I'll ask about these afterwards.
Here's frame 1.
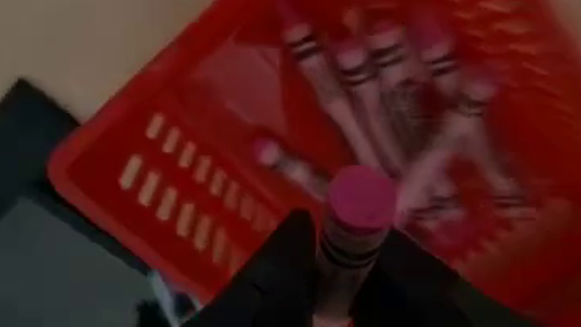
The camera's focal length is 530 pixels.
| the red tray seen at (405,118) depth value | 17 cm |
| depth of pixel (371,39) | 16 cm |
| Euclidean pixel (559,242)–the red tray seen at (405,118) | 7 cm |
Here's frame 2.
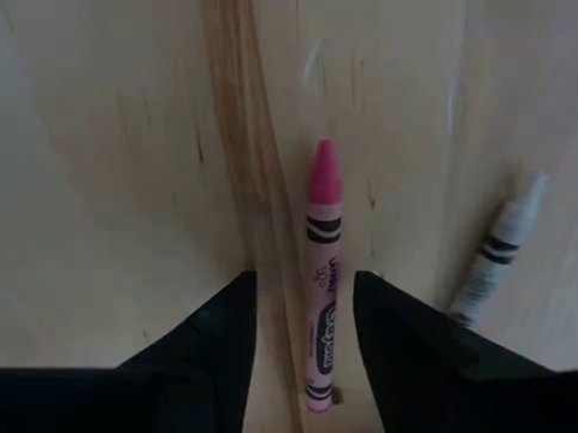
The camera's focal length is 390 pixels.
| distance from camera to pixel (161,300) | 10 cm |
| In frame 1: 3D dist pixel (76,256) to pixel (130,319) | 4 cm |
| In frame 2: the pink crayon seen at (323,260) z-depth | 10 cm |
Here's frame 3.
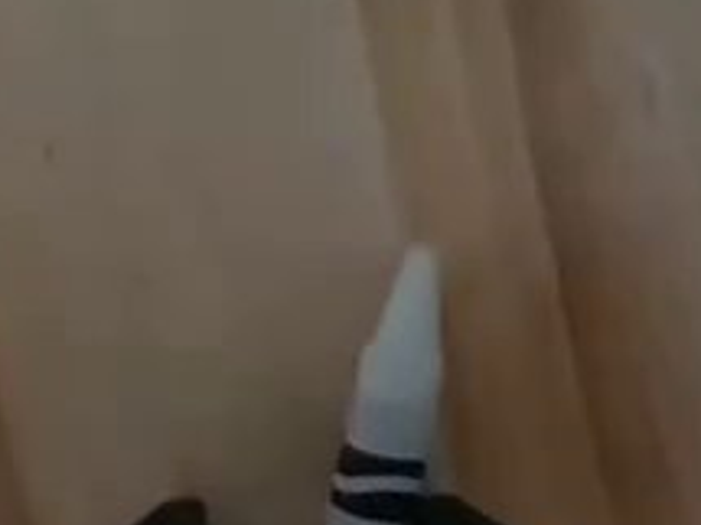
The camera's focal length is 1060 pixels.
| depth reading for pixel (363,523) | 9 cm |
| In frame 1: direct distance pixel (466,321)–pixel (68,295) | 19 cm |
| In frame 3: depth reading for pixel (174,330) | 9 cm |
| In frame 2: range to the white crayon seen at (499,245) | 11 cm |
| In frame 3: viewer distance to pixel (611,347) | 9 cm |
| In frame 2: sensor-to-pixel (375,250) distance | 11 cm |
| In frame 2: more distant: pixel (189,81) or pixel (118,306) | pixel (118,306) |
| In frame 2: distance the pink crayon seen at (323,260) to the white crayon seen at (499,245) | 5 cm |
